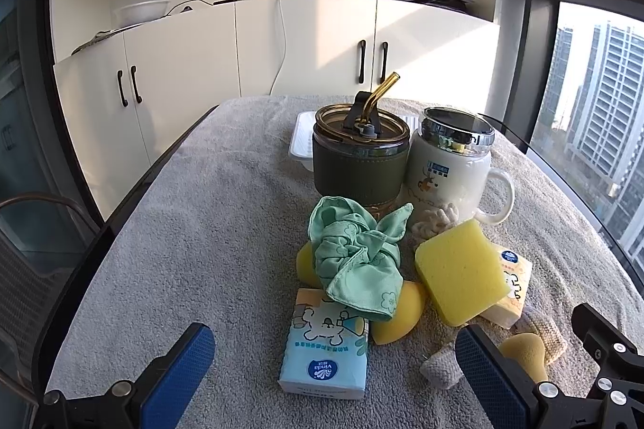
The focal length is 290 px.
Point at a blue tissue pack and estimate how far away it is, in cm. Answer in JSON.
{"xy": [326, 349], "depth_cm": 17.7}
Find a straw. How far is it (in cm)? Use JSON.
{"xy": [380, 92], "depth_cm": 22.5}
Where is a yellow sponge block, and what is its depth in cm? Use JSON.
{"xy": [462, 270], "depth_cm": 19.3}
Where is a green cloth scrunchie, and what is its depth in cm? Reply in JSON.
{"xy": [357, 255], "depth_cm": 17.7}
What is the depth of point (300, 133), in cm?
43.8
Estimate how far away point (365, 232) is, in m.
0.213
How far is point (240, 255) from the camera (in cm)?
27.0
